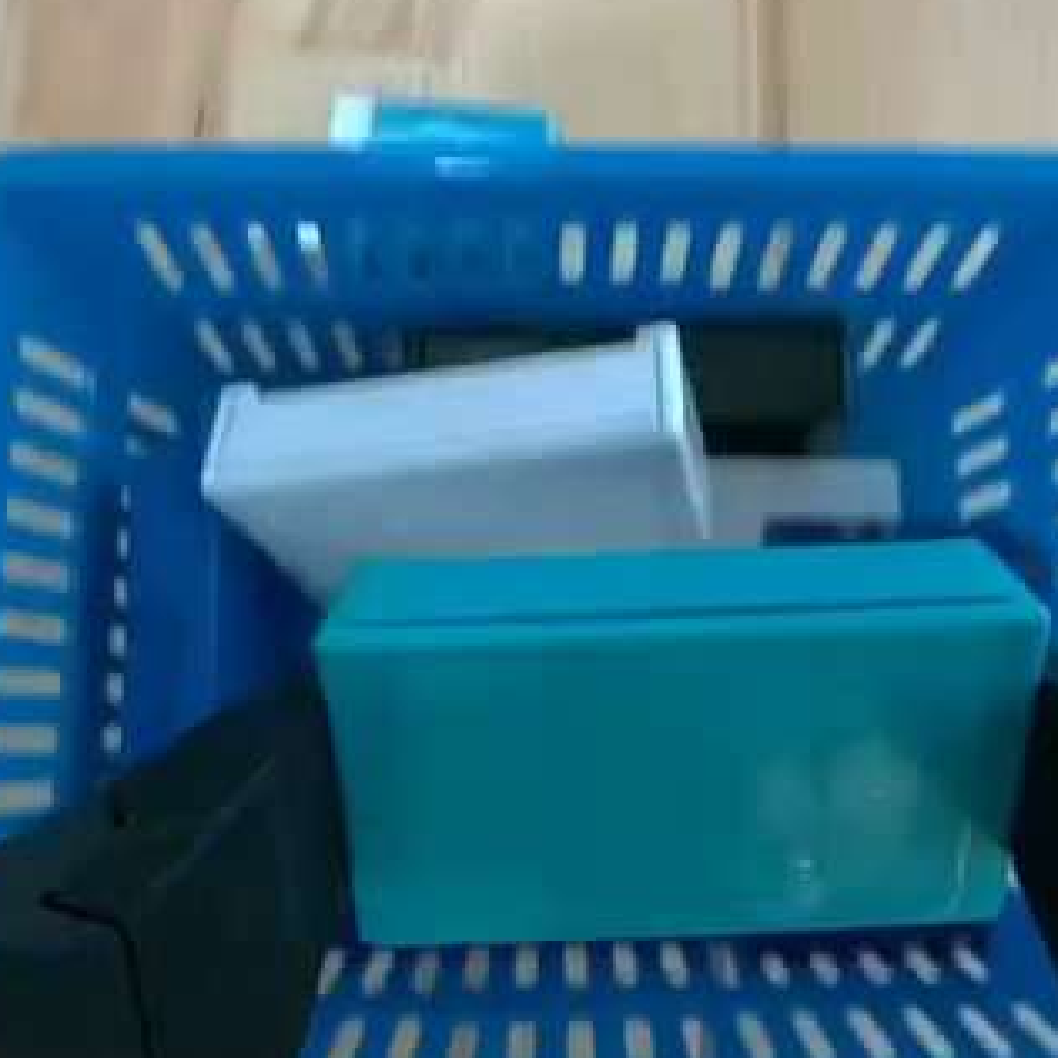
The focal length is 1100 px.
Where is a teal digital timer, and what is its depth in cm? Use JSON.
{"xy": [681, 741], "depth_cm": 9.5}
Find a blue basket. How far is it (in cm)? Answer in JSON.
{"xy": [152, 272], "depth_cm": 14.1}
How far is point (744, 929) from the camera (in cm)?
10.5
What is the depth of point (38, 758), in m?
0.133
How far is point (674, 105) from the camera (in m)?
0.195
